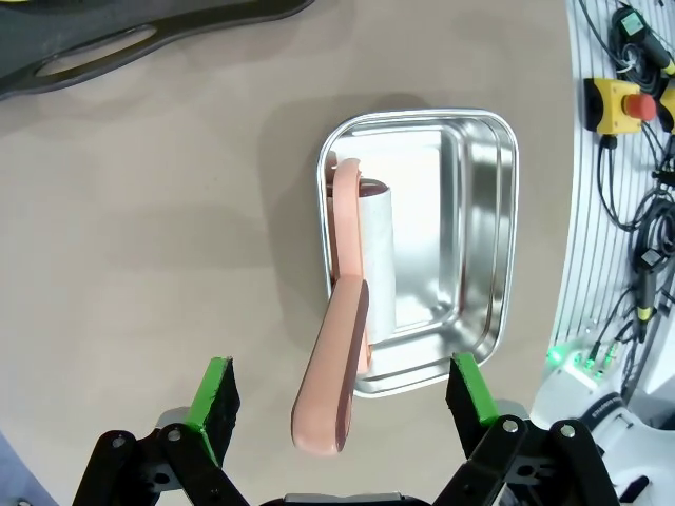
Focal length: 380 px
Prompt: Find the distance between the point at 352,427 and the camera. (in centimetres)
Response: The point at 352,427 has a depth from the camera of 33.6cm.

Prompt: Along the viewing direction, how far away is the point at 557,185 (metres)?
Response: In camera coordinates, the point at 557,185 has a depth of 0.297m.

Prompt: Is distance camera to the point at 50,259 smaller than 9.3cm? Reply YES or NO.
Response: NO

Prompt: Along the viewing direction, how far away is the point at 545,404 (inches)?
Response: The point at 545,404 appears at a camera distance of 23.1in.

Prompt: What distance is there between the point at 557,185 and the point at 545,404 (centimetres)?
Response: The segment joining the point at 557,185 and the point at 545,404 has a length of 47.3cm.

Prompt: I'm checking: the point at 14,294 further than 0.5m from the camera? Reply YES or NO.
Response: NO

